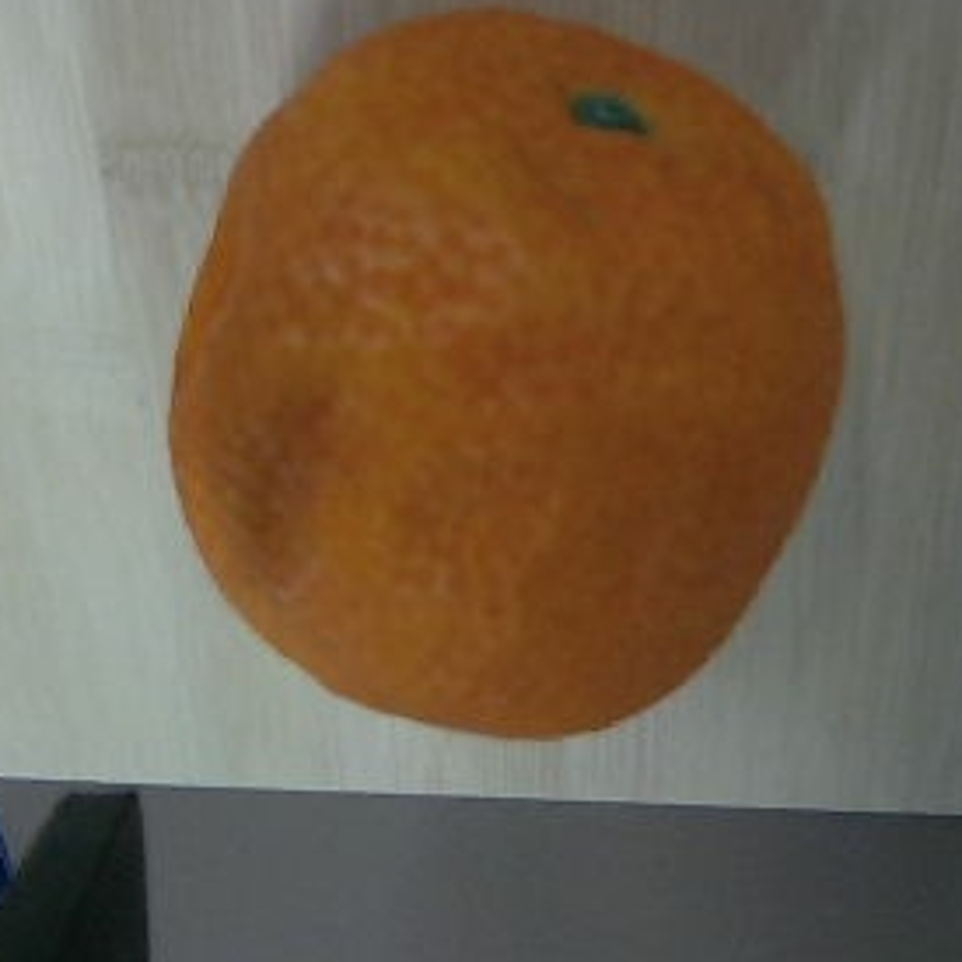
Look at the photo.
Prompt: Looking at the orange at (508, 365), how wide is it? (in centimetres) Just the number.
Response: 7.1

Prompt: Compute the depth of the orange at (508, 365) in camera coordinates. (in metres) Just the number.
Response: 0.159

